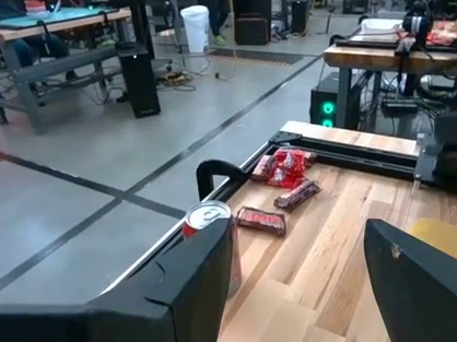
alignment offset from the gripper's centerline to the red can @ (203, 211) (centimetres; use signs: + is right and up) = [-9.2, -13.4]
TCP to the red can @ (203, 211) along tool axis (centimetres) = 29.6
